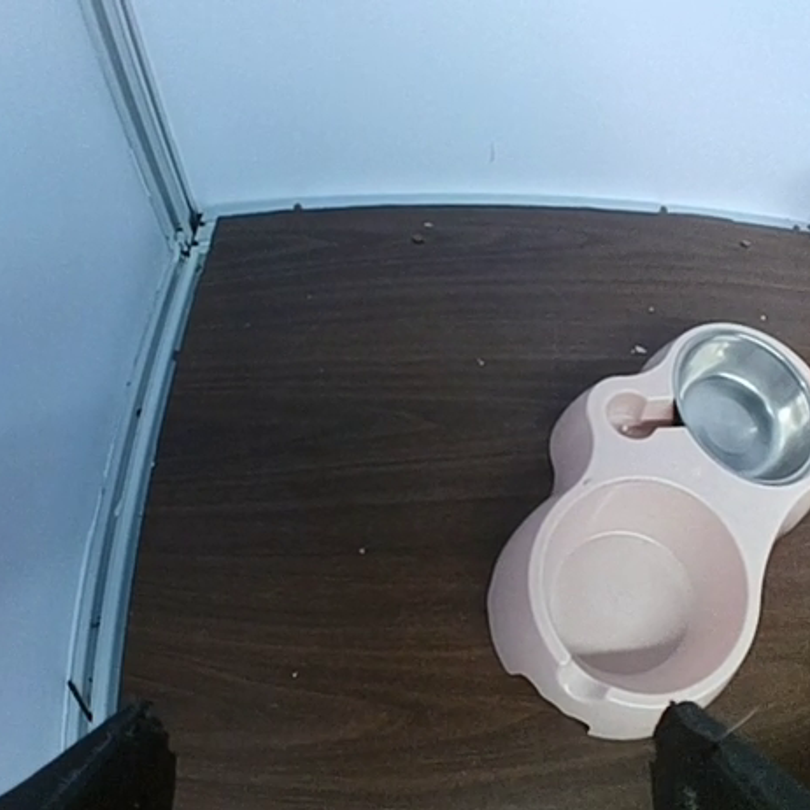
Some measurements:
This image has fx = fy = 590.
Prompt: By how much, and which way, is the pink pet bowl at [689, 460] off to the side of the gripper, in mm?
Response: Right 165 millimetres.

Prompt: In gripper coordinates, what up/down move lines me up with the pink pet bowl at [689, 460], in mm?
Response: Down 59 millimetres.

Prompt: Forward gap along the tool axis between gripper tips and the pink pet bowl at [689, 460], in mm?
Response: 229 millimetres.

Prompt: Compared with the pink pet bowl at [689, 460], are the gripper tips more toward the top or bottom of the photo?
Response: Bottom.

